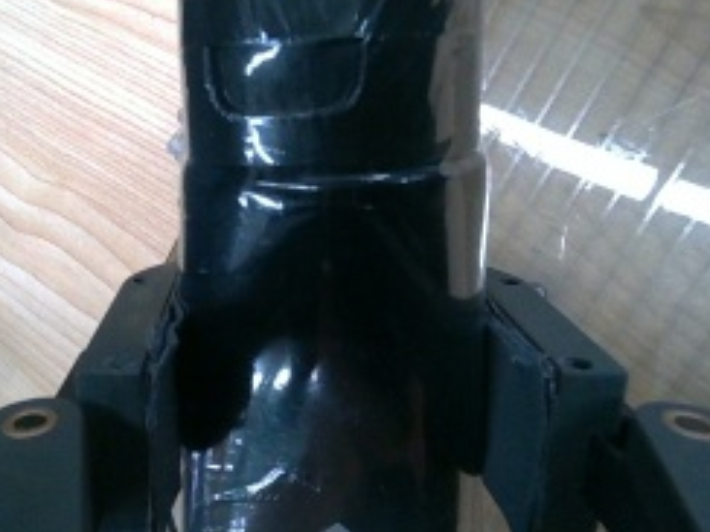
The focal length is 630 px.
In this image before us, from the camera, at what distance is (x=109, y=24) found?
0.267m

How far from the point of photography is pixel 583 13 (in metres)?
0.204

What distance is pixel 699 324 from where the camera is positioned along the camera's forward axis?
0.191m

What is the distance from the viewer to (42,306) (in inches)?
10.76

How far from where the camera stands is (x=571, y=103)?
8.04 inches

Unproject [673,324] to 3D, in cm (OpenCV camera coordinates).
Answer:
(8.9, 1.7, 19.3)

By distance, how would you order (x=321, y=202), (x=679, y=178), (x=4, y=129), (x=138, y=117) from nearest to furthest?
1. (x=321, y=202)
2. (x=679, y=178)
3. (x=138, y=117)
4. (x=4, y=129)

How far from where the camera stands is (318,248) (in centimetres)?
7.5

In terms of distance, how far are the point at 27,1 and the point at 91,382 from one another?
287 millimetres

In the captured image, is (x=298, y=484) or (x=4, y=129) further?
(x=4, y=129)

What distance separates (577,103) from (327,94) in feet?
0.499

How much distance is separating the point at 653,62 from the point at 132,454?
188 mm

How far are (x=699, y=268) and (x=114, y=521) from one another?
6.89 inches

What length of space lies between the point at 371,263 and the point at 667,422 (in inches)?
1.41

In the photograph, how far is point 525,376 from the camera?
79 millimetres

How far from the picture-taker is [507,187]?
209 millimetres

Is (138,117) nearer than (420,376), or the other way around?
(420,376)

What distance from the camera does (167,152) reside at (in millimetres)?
253

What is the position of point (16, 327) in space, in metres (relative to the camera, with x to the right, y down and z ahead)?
(-0.160, 0.029, 0.279)

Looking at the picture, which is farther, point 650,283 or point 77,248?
point 77,248

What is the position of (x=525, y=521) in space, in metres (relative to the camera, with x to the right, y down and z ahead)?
(0.020, 0.031, 0.080)

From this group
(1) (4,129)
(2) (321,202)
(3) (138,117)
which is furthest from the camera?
(1) (4,129)
